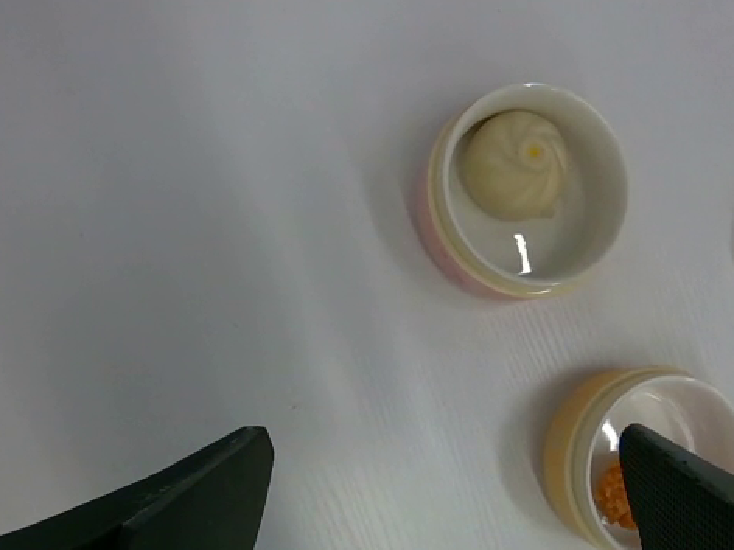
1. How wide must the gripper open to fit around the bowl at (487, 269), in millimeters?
I'd put it at 116 mm.
